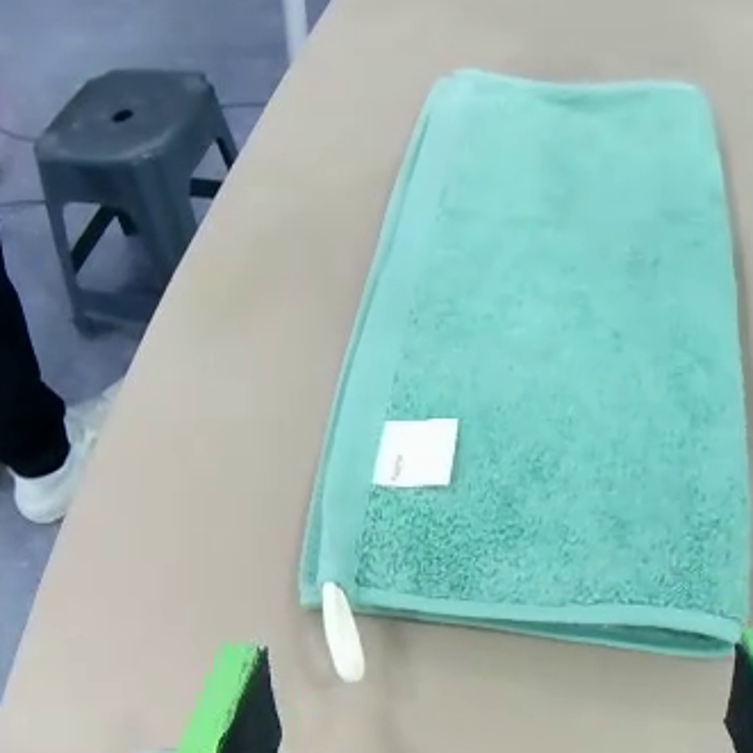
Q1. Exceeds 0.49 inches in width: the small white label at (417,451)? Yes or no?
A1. Yes

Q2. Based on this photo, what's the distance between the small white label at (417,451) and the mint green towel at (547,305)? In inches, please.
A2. About 3.9 inches

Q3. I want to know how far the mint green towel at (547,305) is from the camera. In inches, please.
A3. About 15.0 inches

